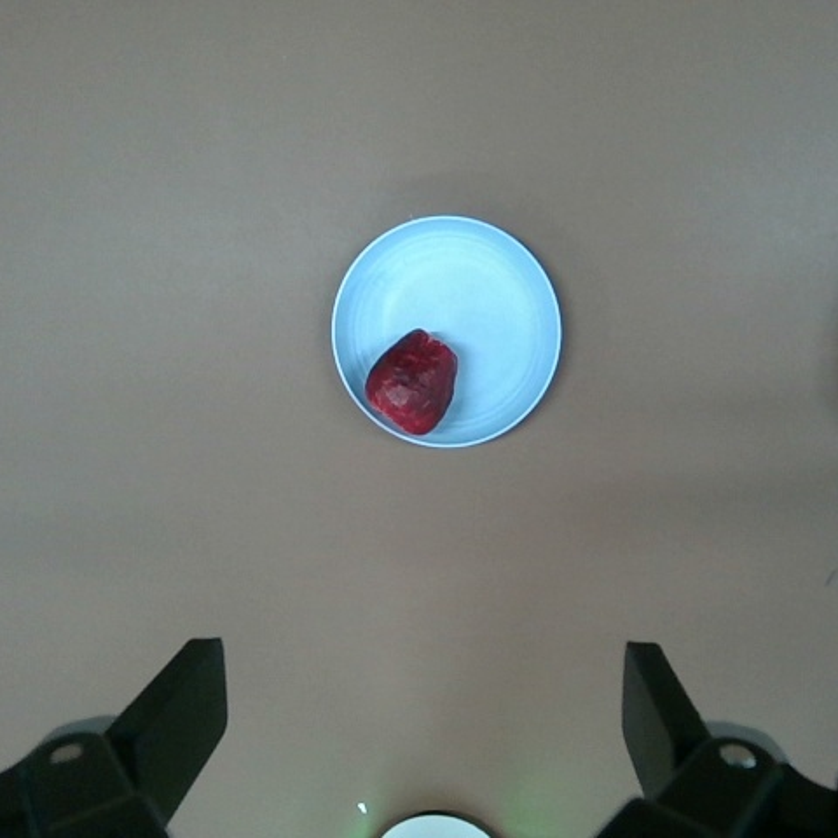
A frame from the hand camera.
Q1. For my lab report, what is the width of the blue plate at <454, 278>? Tell me briefly.
A1. About 199mm, judging by the image.

